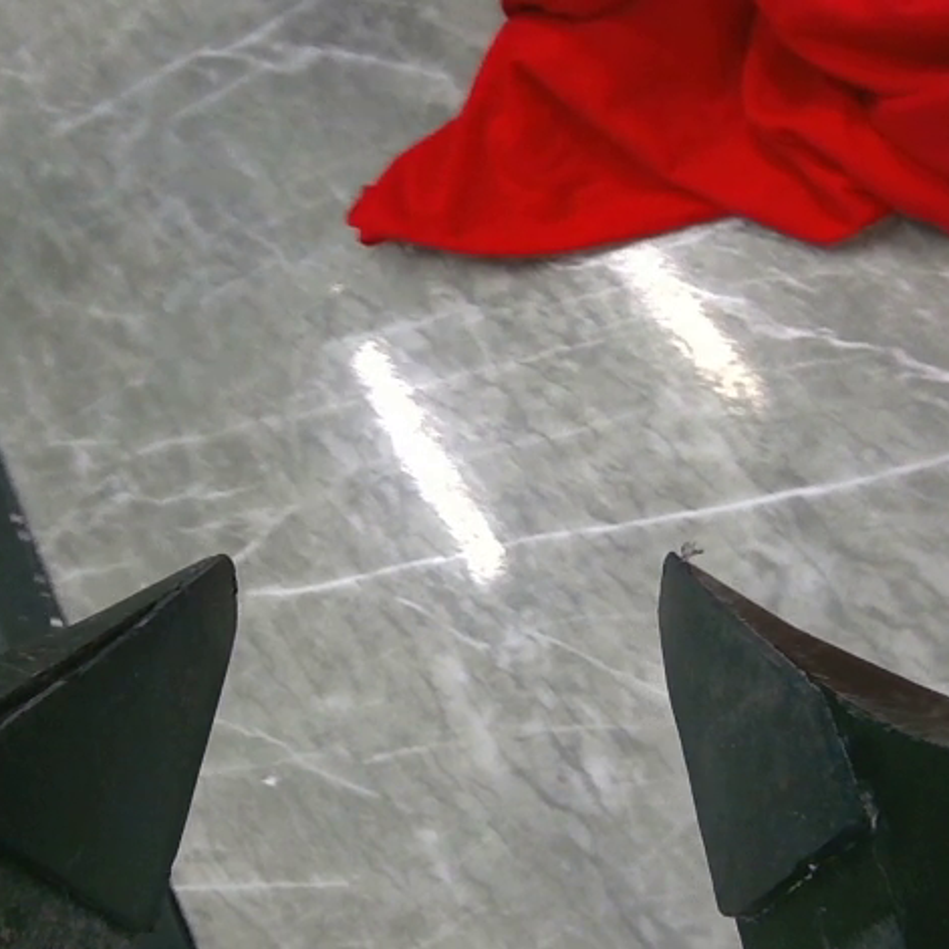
Along the approach vector, what's the offset from the TCP to the cloth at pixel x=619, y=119?
21 cm
My fingers vs the cloth: how far apart, left to right?
6 cm to the right
